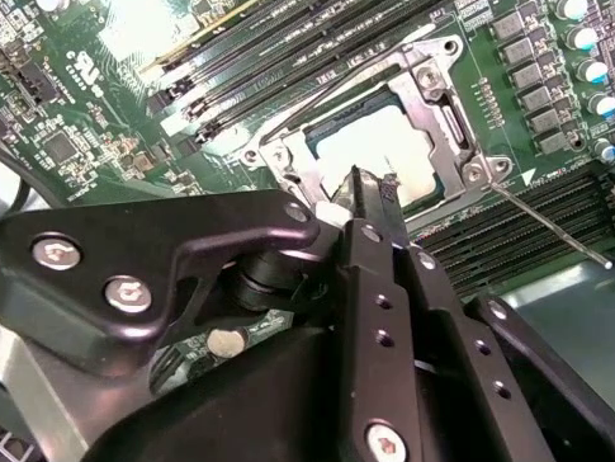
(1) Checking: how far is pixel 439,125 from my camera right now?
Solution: approximately 201 mm
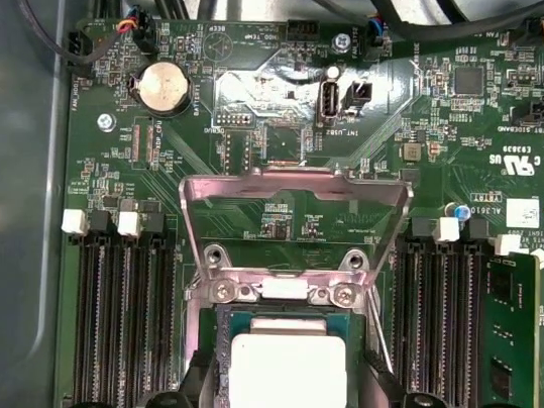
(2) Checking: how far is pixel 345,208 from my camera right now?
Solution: approximately 160 mm
